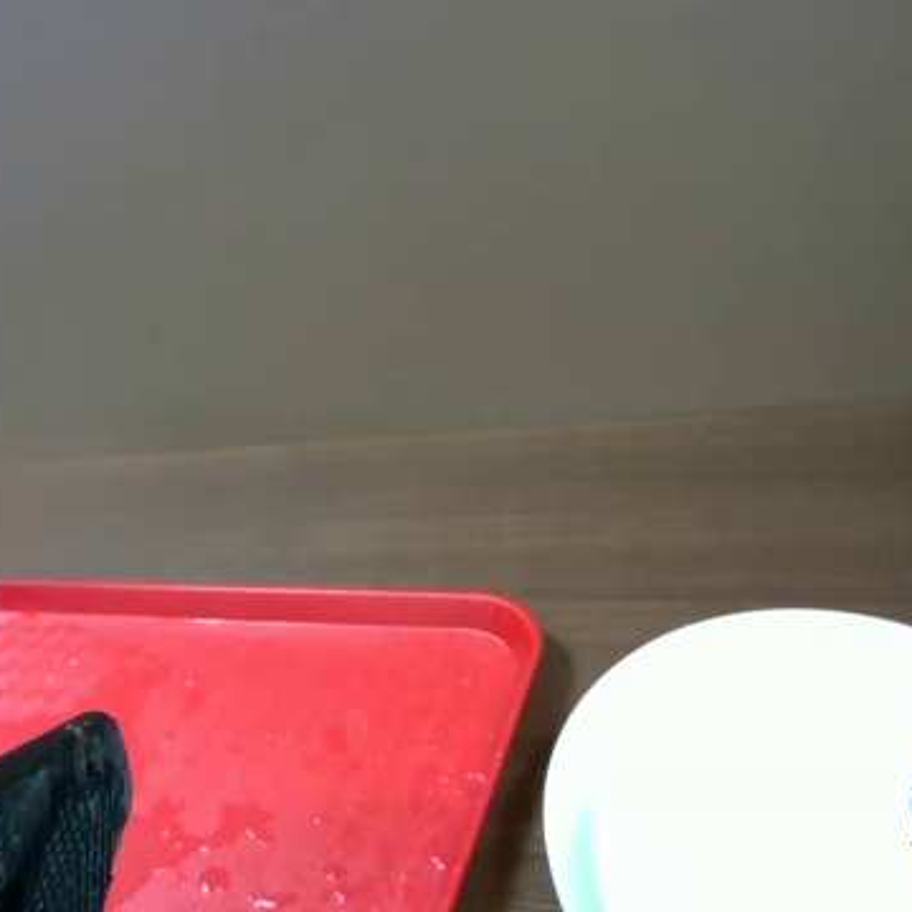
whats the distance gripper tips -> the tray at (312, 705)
Estimated at 317 millimetres.

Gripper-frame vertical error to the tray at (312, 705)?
Move the gripper 196 millimetres down.

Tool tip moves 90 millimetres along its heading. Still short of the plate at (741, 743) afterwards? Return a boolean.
true

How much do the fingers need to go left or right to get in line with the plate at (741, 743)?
I'd say 84 millimetres right.

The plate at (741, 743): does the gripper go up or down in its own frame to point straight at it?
It's down in the gripper's frame.

